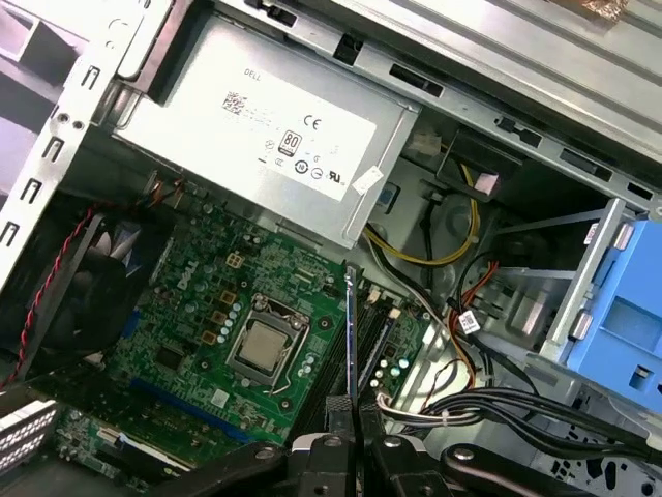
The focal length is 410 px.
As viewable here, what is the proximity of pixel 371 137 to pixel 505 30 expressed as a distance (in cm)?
7.7

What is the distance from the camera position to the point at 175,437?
288mm

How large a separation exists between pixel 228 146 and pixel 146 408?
0.22 m

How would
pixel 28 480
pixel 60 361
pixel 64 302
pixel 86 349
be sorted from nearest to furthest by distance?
pixel 64 302, pixel 60 361, pixel 86 349, pixel 28 480

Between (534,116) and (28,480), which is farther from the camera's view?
(28,480)

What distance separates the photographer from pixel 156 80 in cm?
19.7

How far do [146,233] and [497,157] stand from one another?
21.4 centimetres

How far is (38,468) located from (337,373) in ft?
0.81

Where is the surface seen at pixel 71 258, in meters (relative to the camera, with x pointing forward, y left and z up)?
(0.202, 0.127, -0.003)

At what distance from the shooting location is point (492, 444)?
35.9 centimetres

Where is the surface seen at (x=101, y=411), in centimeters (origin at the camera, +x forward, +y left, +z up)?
(27.7, 15.5, -10.8)

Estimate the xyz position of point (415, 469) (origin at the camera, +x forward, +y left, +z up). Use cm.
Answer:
(9.3, -2.0, -5.0)

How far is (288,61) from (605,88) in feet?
0.49

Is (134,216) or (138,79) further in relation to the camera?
(134,216)

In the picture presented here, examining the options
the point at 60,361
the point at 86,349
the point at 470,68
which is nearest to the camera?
the point at 470,68

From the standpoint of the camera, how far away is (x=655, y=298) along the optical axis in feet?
0.63

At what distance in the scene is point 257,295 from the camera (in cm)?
33.9

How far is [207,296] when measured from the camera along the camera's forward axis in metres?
0.34

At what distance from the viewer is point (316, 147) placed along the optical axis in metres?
0.20

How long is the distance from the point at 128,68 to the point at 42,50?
0.19 metres

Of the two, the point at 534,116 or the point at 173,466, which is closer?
the point at 534,116

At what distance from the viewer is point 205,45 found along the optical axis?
0.674 feet

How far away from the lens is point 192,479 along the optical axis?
8.8 centimetres
